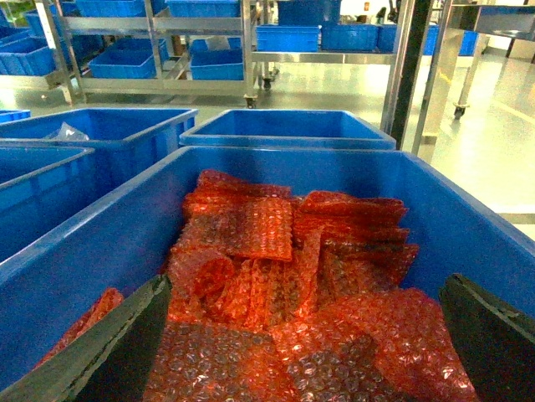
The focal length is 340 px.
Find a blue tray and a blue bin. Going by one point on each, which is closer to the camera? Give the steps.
Blue tray: pixel (493, 249), depth: about 26.9 cm
Blue bin: pixel (270, 129), depth: about 97.0 cm
Depths: 26.9 < 97.0
Closer: blue tray
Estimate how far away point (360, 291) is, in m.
0.347
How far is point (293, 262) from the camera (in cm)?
37.5
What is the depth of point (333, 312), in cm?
26.9
